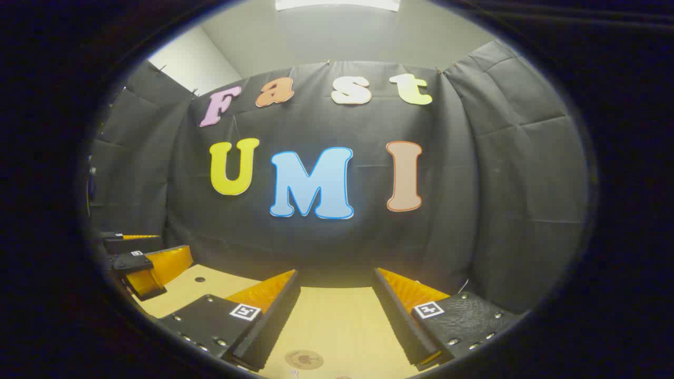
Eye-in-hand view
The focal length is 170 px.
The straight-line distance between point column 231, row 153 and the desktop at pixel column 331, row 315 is 34 in.
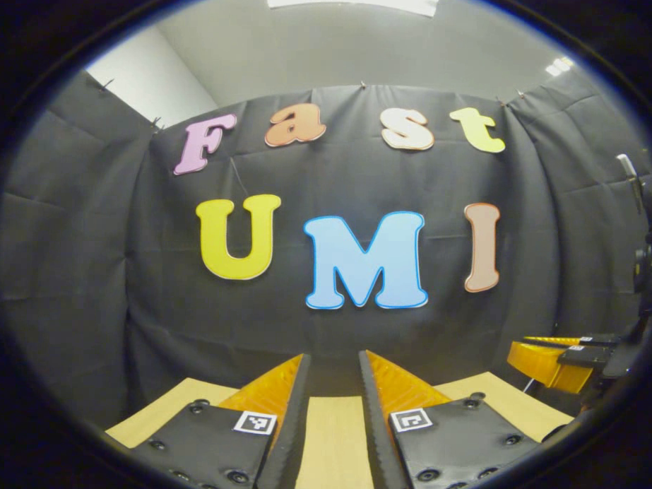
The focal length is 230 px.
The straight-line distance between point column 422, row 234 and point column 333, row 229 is 12 in.
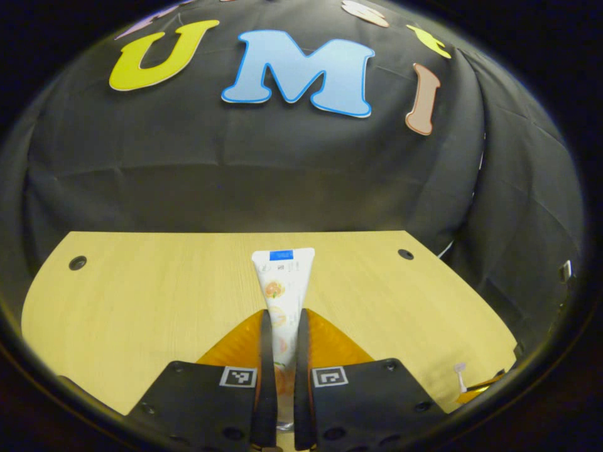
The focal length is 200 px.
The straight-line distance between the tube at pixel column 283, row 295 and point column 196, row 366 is 3 in.
